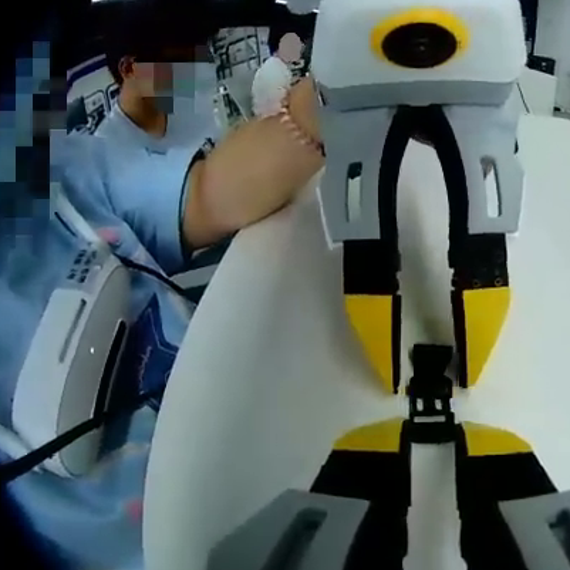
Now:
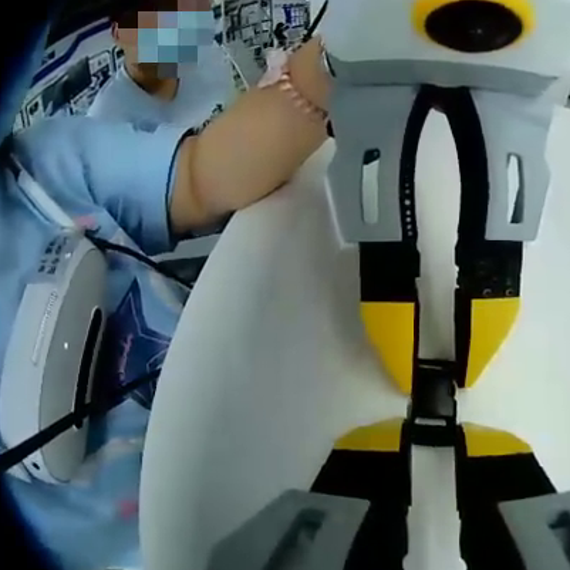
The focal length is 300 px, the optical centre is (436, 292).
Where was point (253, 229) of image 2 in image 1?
[256, 245]
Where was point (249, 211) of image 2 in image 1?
[252, 229]
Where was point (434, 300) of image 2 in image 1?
[432, 305]
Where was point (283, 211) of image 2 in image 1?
[283, 228]
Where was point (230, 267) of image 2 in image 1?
[235, 282]
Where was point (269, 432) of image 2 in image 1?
[275, 432]
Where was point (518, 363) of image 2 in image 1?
[516, 351]
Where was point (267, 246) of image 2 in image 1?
[269, 261]
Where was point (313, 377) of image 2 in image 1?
[317, 377]
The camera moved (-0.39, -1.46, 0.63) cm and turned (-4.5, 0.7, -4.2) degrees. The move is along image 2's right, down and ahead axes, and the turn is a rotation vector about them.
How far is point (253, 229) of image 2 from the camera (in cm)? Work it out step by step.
In image 1: (256, 245)
Lens distortion: too large to triangulate
Estimated depth ~ 19.5 cm
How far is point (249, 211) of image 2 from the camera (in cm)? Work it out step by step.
In image 1: (252, 229)
Lens distortion: too large to triangulate
Estimated depth ~ 20.9 cm
